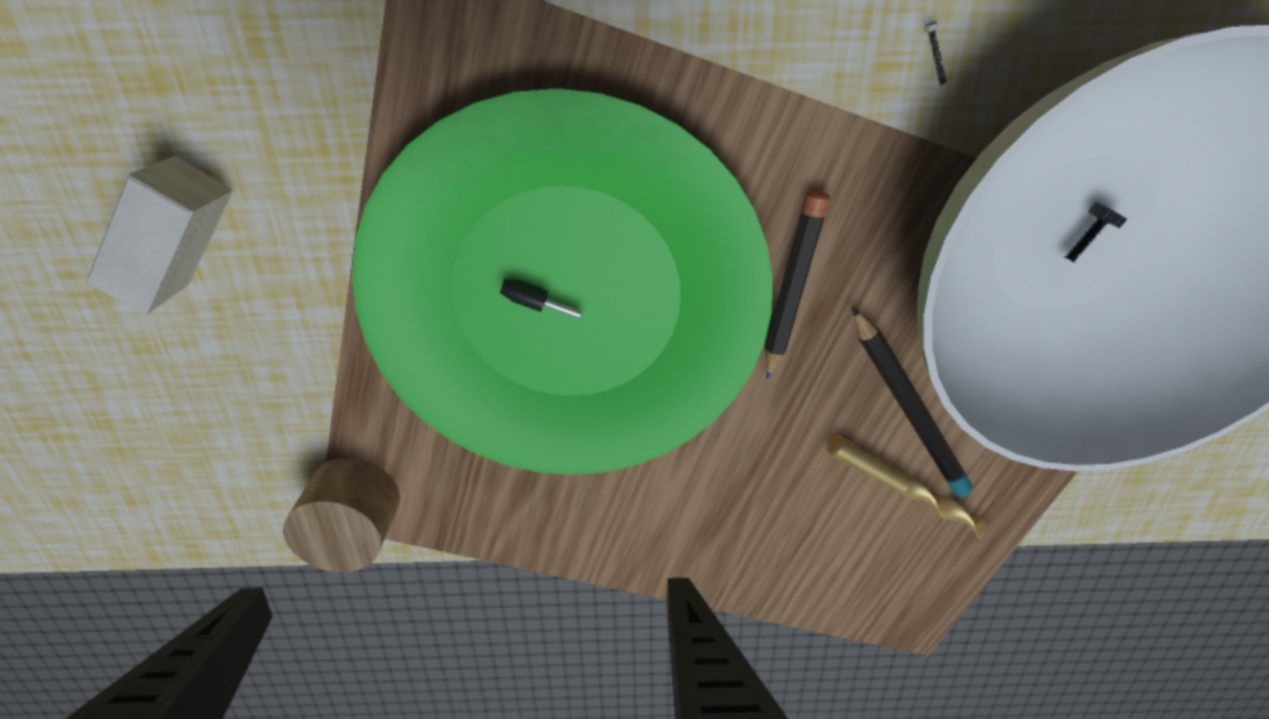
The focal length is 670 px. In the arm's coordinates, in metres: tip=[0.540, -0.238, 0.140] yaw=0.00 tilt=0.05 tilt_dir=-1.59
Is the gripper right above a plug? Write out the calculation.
Plug: at (533, 297)
Spot straight below the gripper: (552, 252)
Error right in the image ~ -0.009 m
Error up in the image ~ -0.017 m
Image right, in the arm's axes = (cos(yaw), sin(yaw)) = (cos(0.00), sin(0.00)) = (1.000, 0.000)
Image up, in the arm's axes = (-sin(yaw), cos(yaw)) = (0.000, 1.000)
Move = error right * image right + error up * image up = -0.009 * (1.000, 0.000) + (-0.017) * (0.000, 1.000) = (-0.009, -0.017) m
Target = tip + move = (0.540, -0.238) + (-0.009, -0.017) = (0.531, -0.255) m
Length of the move = sqrt((-0.009)**2 + (-0.017)**2) = 0.019 m
Lined up (within 0.02 m)? 0.019 < 0.02, so yes
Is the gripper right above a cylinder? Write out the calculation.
Cylinder: at (343, 516)
Spot straight below the gripper: (552, 252)
Error right in the image ~ -0.110 m
Error up in the image ~ -0.124 m
Image right, in the arm's axes = (cos(yaw), sin(yaw)) = (cos(0.00), sin(0.00)) = (1.000, 0.000)
Image up, in the arm's axes = (-sin(yaw), cos(yaw)) = (0.000, 1.000)
Move = error right * image right + error up * image up = -0.110 * (1.000, 0.000) + (-0.124) * (0.000, 1.000) = (-0.110, -0.124) m
Target = tip + move = (0.540, -0.238) + (-0.110, -0.124) = (0.430, -0.362) m
Length of the move = sqrt((-0.110)**2 + (-0.124)**2) = 0.166 m
Lined up (within 0.02 m)? 0.166 >= 0.02, so no
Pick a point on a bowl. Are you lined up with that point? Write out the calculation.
Bowl: at (1139, 291)
Spot straight below the gripper: (552, 252)
Error right in the image ~ 0.273 m
Error up in the image ~ -0.023 m
Image right, in the arm's axes = (cos(yaw), sin(yaw)) = (cos(0.00), sin(0.00)) = (1.000, 0.000)
Image up, in the arm's axes = (-sin(yaw), cos(yaw)) = (0.000, 1.000)
Move = error right * image right + error up * image up = 0.273 * (1.000, 0.000) + (-0.023) * (0.000, 1.000) = (0.273, -0.023) m
Target = tip + move = (0.540, -0.238) + (0.273, -0.023) = (0.813, -0.261) m
Length of the move = sqrt(0.273**2 + (-0.023)**2) = 0.274 m
Lined up (within 0.02 m)? 0.274 >= 0.02, so no
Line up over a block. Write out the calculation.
Block: at (157, 232)
Spot straight below the gripper: (552, 252)
Error right in the image ~ -0.150 m
Error up in the image ~ 0.022 m
Image right, in the arm's axes = (cos(yaw), sin(yaw)) = (cos(0.00), sin(0.00)) = (1.000, 0.000)
Image up, in the arm's axes = (-sin(yaw), cos(yaw)) = (0.000, 1.000)
Move = error right * image right + error up * image up = -0.150 * (1.000, 0.000) + 0.022 * (0.000, 1.000) = (-0.150, 0.022) m
Target = tip + move = (0.540, -0.238) + (-0.150, 0.022) = (0.390, -0.216) m
Length of the move = sqrt((-0.150)**2 + 0.022**2) = 0.152 m
Already lined up (within 0.02 m)? 0.152 >= 0.02, so no
